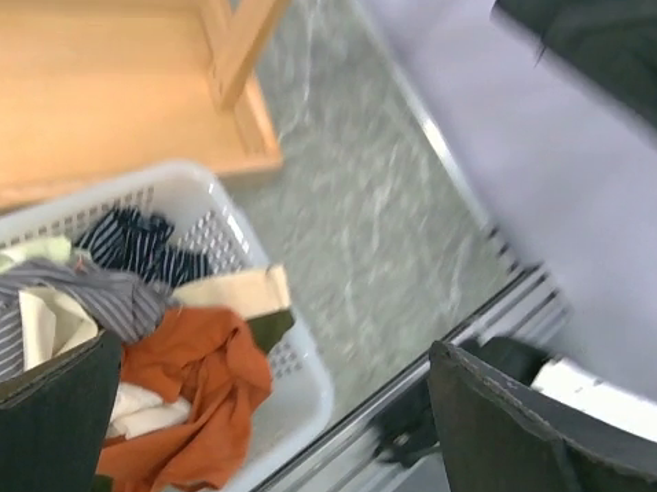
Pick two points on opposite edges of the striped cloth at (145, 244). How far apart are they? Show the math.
Real size ≈ 11.1 cm
Edge pixels: (93, 227), (210, 266)
Size in pixels = √((210 − 93)² + (266 − 227)²) = 123 px
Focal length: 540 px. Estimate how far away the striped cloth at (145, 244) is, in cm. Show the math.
Depth = focal length × real size / size in pixels = 540 × 11.1 / 123 = 48.7 cm
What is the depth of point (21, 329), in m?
0.339
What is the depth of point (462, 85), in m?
0.769
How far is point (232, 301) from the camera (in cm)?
46.6
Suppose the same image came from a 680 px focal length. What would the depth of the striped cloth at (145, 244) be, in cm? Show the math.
Depth = focal length × real size / size in pixels = 680 × 11.1 / 123 = 61.4 cm
